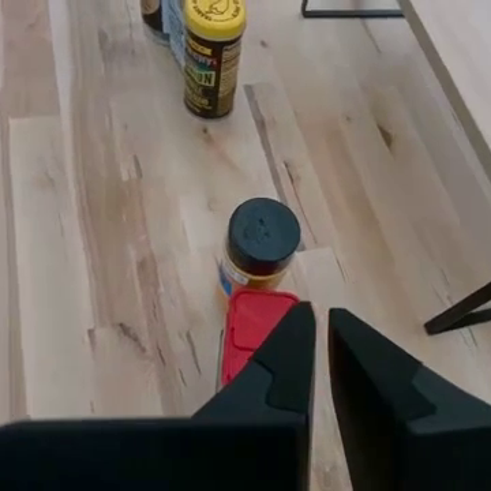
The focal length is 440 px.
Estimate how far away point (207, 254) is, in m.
0.377
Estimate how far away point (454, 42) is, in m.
0.324
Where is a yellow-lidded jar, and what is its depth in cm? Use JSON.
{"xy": [218, 68], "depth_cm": 38.0}
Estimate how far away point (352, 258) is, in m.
0.401
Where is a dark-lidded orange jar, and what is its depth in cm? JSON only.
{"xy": [265, 232], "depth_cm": 26.9}
